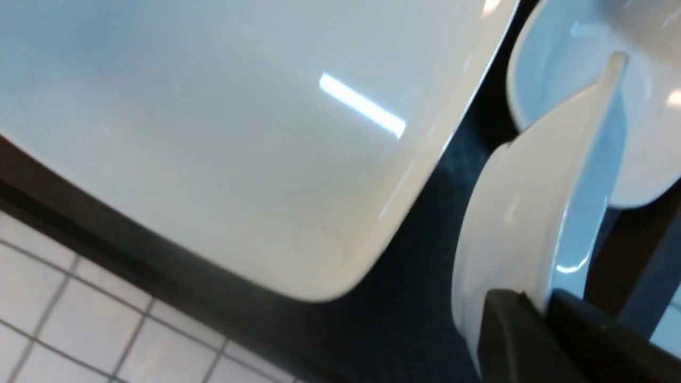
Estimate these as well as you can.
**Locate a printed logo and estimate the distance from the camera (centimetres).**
I don't see any printed logo in this image.

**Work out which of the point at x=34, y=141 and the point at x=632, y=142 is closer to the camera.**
Comparing the point at x=34, y=141 and the point at x=632, y=142, the smaller distance from the camera belongs to the point at x=34, y=141.

